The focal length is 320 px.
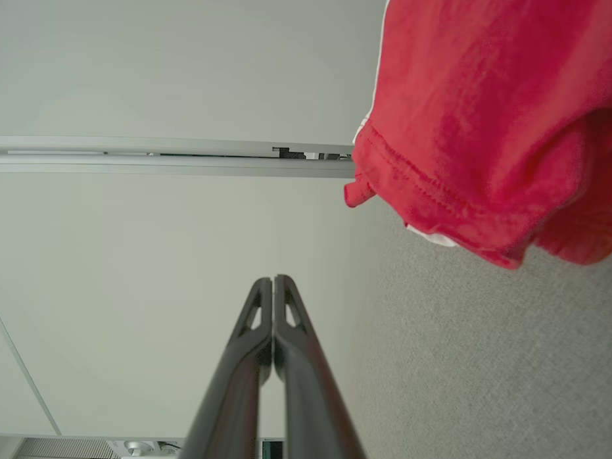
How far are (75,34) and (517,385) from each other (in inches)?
31.25

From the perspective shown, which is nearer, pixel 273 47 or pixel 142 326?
pixel 273 47

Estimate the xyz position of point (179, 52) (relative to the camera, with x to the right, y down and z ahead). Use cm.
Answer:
(-23.3, -32.3, 59.6)

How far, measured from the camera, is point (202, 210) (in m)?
0.713

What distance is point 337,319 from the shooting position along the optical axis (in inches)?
33.66

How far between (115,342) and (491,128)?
988 mm

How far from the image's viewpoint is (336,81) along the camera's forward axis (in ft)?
2.099

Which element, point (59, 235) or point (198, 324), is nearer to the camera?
point (59, 235)

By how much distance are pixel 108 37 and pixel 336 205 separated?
1.776 feet

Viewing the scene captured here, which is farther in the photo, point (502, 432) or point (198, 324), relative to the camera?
point (198, 324)

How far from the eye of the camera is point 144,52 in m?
0.590

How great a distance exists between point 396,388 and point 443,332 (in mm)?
121

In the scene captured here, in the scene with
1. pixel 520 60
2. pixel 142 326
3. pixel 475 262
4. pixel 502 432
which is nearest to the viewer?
pixel 520 60

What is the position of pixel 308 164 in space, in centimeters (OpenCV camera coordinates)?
(0.3, -13.6, 69.9)

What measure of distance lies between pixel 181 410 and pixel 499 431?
1.030m

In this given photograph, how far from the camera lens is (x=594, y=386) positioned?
14.1 centimetres

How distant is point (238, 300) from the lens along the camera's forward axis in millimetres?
809

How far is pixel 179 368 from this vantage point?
2.899 feet

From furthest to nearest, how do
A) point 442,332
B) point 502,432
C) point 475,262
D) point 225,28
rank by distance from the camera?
1. point 225,28
2. point 442,332
3. point 475,262
4. point 502,432

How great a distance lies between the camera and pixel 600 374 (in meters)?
0.139

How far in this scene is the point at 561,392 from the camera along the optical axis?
0.510 ft

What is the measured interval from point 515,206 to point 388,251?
0.945 ft

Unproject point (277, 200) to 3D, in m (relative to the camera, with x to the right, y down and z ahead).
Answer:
(-0.064, -0.062, 0.719)
